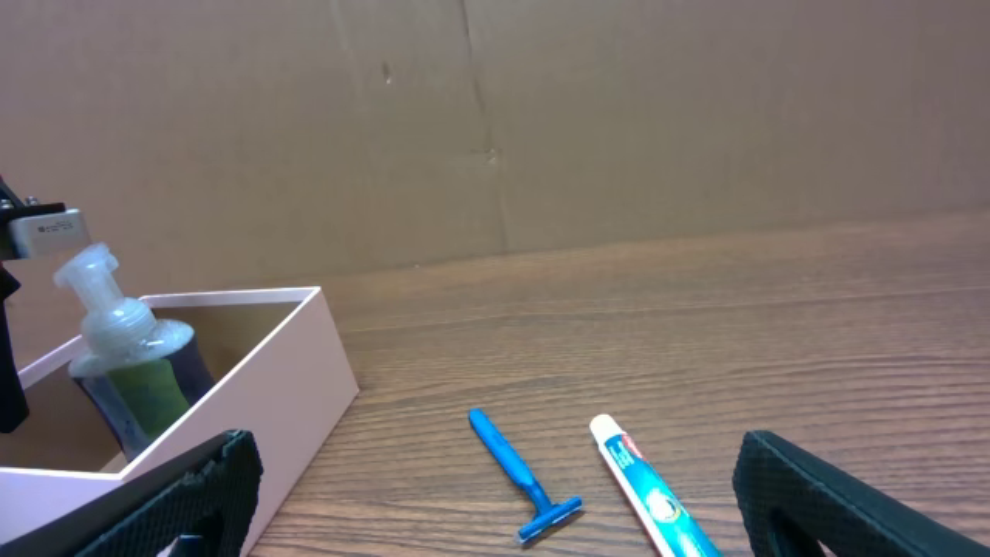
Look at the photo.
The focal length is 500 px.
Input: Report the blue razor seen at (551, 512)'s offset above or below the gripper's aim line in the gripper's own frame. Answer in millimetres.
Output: 168 mm down
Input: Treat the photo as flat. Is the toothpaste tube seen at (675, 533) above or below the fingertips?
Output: below
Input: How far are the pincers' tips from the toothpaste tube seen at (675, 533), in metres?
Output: approx. 0.204 m
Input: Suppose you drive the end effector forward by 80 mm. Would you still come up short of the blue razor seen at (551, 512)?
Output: yes
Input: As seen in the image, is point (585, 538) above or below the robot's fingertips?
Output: below
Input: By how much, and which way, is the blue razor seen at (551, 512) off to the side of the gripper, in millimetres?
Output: 34 mm to the right
